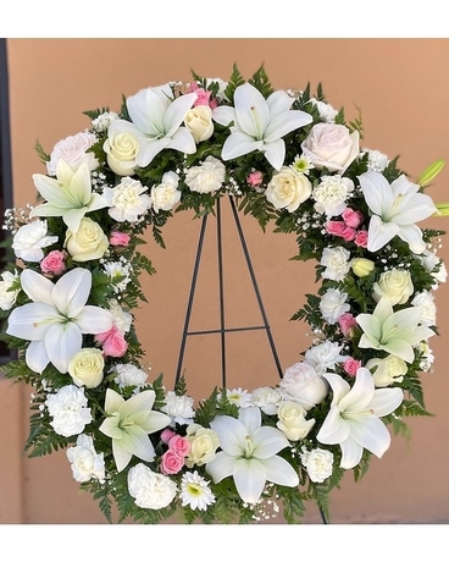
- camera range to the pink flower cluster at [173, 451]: 1.46 metres.
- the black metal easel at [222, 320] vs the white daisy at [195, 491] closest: The white daisy.
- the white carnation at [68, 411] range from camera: 1.45 metres.
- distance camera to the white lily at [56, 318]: 1.51 metres.
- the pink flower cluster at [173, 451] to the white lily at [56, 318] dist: 0.25 metres.
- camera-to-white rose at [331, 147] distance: 1.52 metres.
